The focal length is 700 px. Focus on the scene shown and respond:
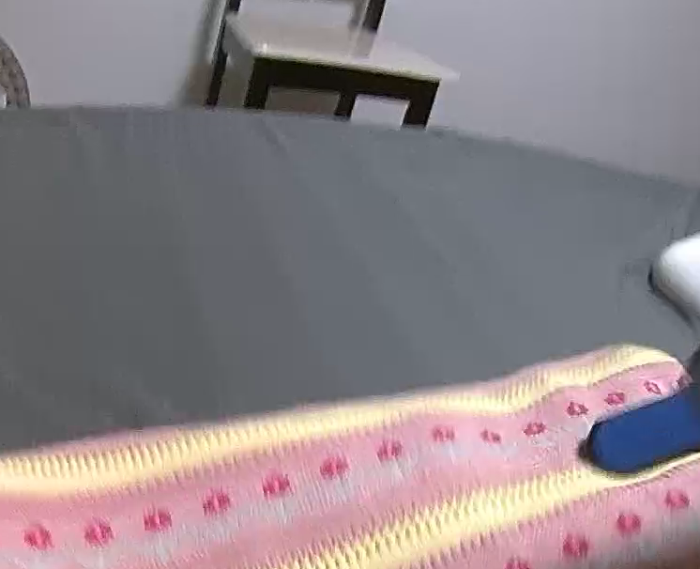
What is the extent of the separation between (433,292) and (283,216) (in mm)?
113

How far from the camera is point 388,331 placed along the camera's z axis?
0.352m

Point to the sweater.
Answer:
[363, 536]

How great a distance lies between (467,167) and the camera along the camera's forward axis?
0.632m

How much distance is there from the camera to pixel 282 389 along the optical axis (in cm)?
29.4

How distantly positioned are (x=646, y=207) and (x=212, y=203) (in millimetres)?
464

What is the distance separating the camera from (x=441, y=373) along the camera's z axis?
0.329 meters

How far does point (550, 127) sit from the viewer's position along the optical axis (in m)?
2.062

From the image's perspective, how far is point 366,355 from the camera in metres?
0.329

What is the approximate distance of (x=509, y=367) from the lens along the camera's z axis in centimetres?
34.8

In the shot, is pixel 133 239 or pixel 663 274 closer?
pixel 133 239

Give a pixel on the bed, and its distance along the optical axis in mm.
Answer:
[175, 245], 384 mm

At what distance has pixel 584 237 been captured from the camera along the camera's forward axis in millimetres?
548

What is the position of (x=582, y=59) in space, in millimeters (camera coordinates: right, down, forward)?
(655, -706, 1968)

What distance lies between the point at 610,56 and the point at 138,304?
201.2cm

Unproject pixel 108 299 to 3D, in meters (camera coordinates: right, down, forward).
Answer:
(-0.117, 0.002, 0.326)

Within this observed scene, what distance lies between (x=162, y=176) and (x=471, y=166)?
291mm

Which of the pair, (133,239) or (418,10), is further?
(418,10)

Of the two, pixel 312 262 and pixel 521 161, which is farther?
pixel 521 161
